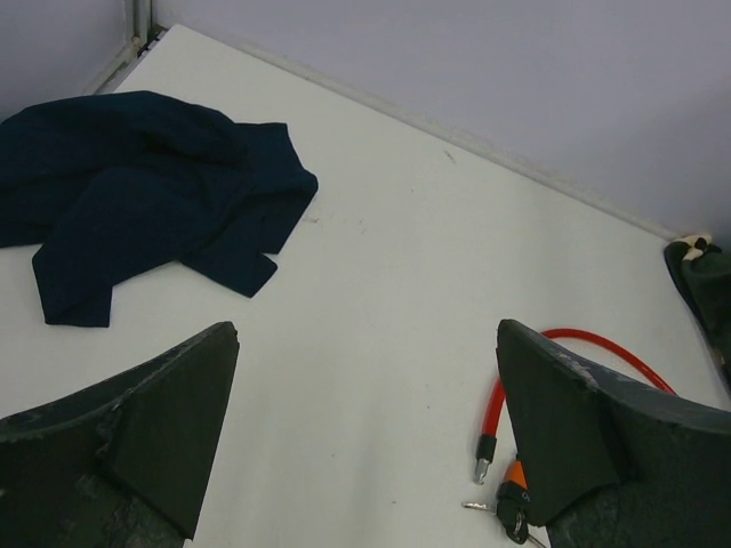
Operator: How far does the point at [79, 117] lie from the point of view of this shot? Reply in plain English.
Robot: It's about 423 mm away.
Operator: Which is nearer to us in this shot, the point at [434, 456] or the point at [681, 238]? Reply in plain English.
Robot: The point at [434, 456] is the nearer one.
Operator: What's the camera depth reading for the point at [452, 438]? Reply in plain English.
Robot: The point at [452, 438] sits about 449 mm away.
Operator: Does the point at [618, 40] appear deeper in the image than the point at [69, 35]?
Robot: yes
